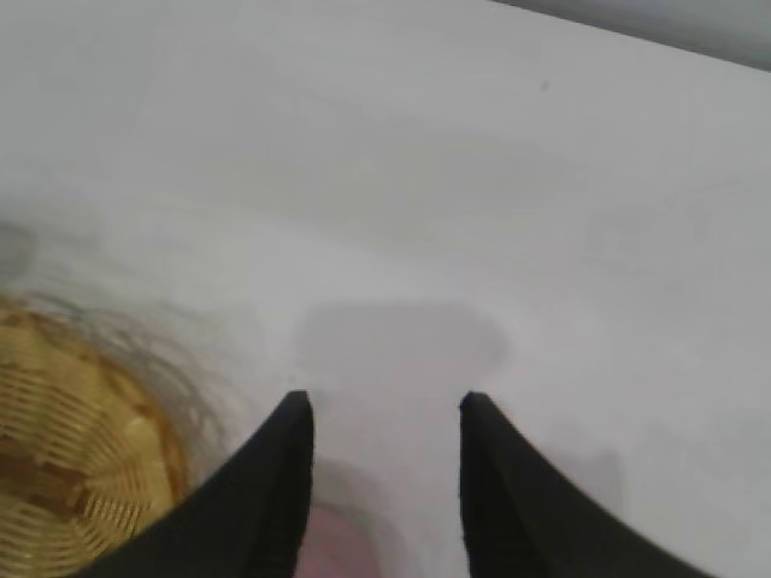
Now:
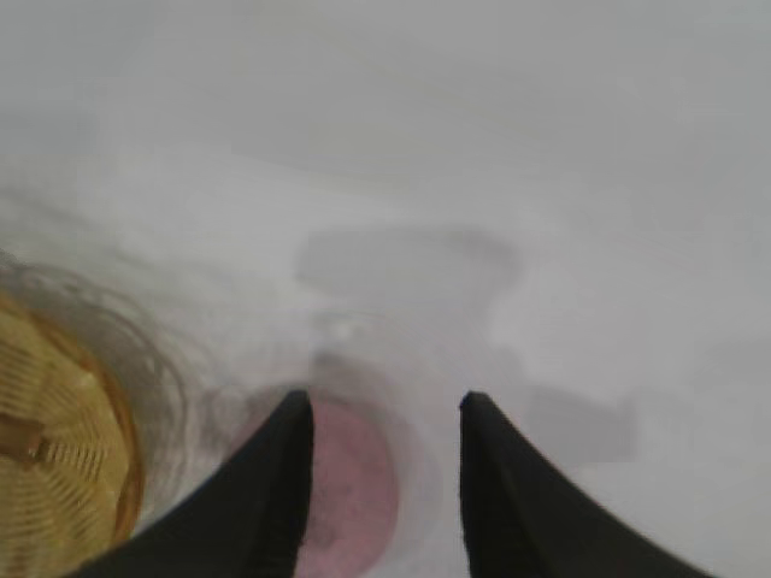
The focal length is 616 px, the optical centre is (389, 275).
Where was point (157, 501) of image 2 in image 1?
hidden
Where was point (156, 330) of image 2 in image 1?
[198, 385]
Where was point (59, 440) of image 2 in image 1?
[99, 492]
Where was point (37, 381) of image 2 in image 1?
[84, 431]
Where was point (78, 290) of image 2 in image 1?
[127, 345]
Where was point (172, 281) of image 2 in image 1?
[217, 337]
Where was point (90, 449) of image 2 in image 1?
[131, 500]
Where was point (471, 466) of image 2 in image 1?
on the gripper
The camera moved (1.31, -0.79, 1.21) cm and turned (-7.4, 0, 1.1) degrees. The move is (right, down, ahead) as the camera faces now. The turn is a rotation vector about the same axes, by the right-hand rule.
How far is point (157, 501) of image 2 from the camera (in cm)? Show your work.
In image 1: hidden, so can't triangulate
Estimated depth ≈ 22.1 cm
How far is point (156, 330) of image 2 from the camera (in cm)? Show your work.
In image 1: (198, 385)
Lens distortion: small
Corrected for the turn = (198, 385) rotated by (7.4, 0, -1.1) degrees = (202, 308)
Shift in x = 202 − 156 = 46 px
Pixels from centre = 202 − 389 = -187 px
Depth = (focal length × move right − pixels from centre × move ahead) / shift = (616 × 1.31 − (-187) × 1.21) / 46 = (806.96 − (-226.27)) / 46 = 1033.23 / 46 = 22.5 cm
